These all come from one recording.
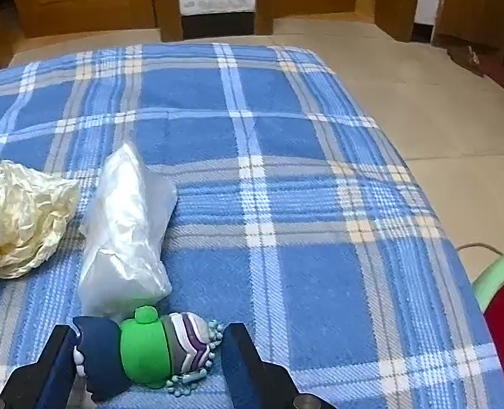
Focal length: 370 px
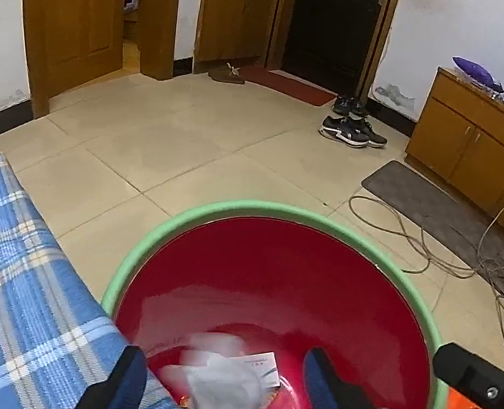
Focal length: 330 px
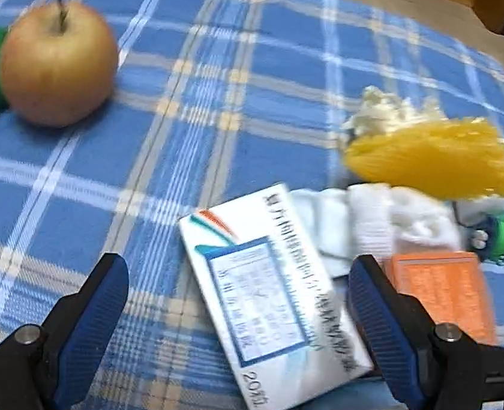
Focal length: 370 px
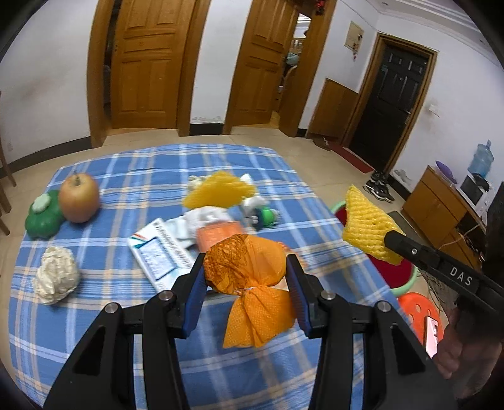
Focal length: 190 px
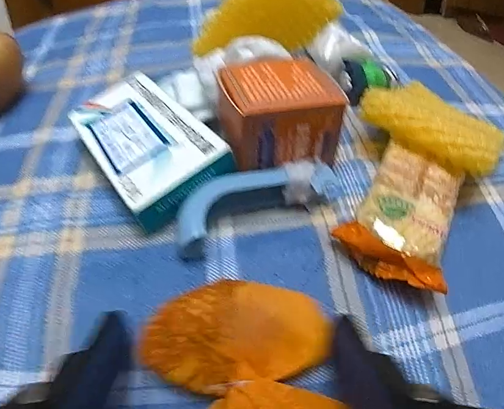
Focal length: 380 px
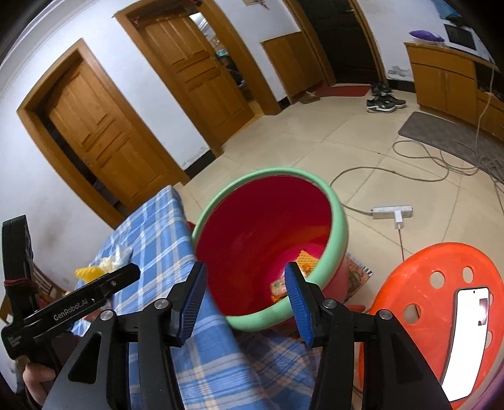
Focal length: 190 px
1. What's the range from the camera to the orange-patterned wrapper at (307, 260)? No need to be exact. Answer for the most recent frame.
17 in
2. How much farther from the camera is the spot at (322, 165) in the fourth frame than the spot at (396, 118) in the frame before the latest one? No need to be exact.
67 in
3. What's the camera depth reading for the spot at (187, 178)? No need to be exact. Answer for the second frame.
49 in
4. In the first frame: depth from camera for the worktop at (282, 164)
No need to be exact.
7 in
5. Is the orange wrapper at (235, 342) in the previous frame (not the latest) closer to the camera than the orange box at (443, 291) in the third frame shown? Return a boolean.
true
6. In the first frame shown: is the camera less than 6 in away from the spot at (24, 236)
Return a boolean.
true
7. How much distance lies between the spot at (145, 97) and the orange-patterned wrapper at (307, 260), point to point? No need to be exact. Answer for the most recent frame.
73 in
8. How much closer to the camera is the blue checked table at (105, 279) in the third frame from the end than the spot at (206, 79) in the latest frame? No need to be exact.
65 in
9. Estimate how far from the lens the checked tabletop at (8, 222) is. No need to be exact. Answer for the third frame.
6 in
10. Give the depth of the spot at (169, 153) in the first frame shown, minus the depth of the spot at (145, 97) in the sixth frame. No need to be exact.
-46 in
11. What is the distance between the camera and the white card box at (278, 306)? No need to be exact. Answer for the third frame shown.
5 in
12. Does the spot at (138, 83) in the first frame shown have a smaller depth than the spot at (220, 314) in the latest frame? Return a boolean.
false
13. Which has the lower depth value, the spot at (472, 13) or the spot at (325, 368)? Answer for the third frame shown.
the spot at (325, 368)
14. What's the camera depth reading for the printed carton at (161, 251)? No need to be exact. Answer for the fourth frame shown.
7 in
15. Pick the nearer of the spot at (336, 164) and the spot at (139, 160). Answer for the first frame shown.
the spot at (139, 160)
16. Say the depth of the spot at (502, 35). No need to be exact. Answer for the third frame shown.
69 in
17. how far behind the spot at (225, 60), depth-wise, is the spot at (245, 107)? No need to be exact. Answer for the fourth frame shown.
29 in
